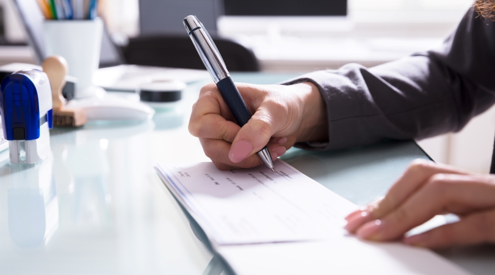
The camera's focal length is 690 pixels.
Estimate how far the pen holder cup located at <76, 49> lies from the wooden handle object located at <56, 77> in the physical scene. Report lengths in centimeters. 13.8 centimeters
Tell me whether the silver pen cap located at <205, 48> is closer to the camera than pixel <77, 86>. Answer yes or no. yes
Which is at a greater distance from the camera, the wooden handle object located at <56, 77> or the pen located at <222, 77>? the wooden handle object
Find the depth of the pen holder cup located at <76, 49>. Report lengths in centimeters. 81.7 centimeters
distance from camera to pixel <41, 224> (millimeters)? 464 millimeters
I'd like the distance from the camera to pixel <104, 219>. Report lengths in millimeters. 473 millimeters
